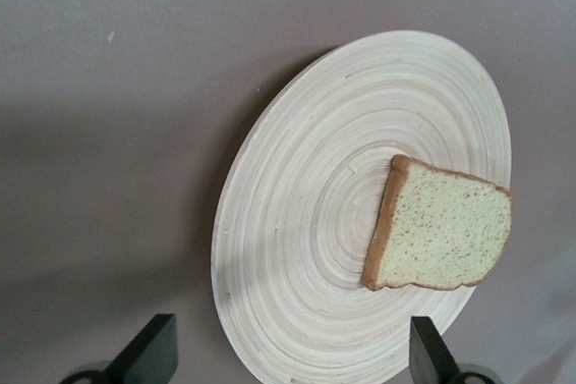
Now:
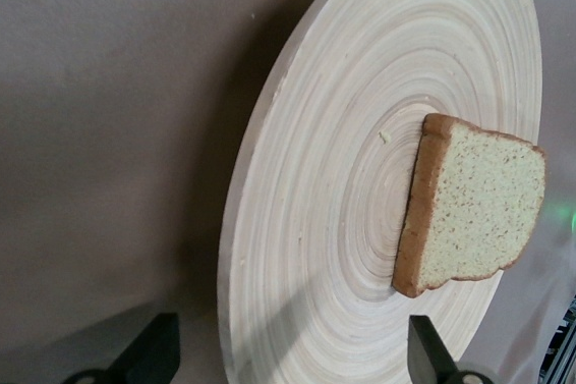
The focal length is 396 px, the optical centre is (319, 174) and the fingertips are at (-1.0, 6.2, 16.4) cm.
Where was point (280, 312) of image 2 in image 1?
[256, 271]
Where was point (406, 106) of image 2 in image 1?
[373, 148]
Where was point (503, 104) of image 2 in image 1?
[473, 151]
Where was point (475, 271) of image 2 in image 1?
[436, 282]
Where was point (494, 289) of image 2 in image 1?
[463, 304]
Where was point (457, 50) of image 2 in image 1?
[421, 110]
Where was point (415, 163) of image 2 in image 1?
[384, 190]
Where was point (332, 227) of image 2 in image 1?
[304, 226]
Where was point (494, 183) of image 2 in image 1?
[453, 213]
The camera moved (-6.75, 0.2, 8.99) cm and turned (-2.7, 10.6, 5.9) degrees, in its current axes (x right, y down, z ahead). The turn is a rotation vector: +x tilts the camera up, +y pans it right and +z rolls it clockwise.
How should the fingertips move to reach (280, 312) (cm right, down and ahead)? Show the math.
Same point in image 1: (256, 271)
Lens distortion: small
Corrected for the turn = (256, 271) rotated by (2.7, -10.6, -5.9) degrees = (189, 265)
Disparity in x = 189 − 280 = -91 px
Pixels from centre = 189 − 319 = -130 px
Depth = (focal length × move right − pixels from centre × move ahead) ÷ disparity = (396 × (-6.75) − (-130) × 8.99) ÷ (-91) = (-2673 − (-1168.7)) ÷ (-91) = -1504.3 ÷ (-91) = 16.5 cm
Right of the camera = (x − centre x) × depth ÷ focal length = (280 − 319) × 16.5 ÷ 396 = -1.6 cm
Down from the camera = (y − centre y) × depth ÷ focal length = (312 − 174) × 16.5 ÷ 396 = 5.8 cm
From the fingertips = (right, down, depth) − fingertips = (-1.6, 5.8, 16.5) − (-1.0, 6.2, 16.4) = (-0.6, -0.4, 0.1) cm
Between the fingers? yes
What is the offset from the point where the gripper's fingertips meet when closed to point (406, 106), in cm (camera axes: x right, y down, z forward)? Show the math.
Same point in image 1: (373, 148)
Lens distortion: small
Corrected for the turn = (373, 148) rotated by (2.7, -10.6, -5.9) degrees = (296, 128)
Disparity in x = 296 − 406 = -110 px
Pixels from centre = 296 − 319 = -23 px
Depth = (focal length × move right − pixels from centre × move ahead) ÷ disparity = (396 × (-6.75) − (-23) × 8.99) ÷ (-110) = (-2673 − (-206.77)) ÷ (-110) = -2466.23 ÷ (-110) = 22.4 cm
Right of the camera = (x − centre x) × depth ÷ focal length = (406 − 319) × 22.4 ÷ 396 = 4.9 cm
Down from the camera = (y − centre y) × depth ÷ focal length = (106 − 174) × 22.4 ÷ 396 = -3.8 cm
From the fingertips = (right, down, depth) − fingertips = (4.9, -3.8, 22.4) − (-1.0, 6.2, 16.4) = (5.9, -10.0, 6.0) cm
Between the fingers? no
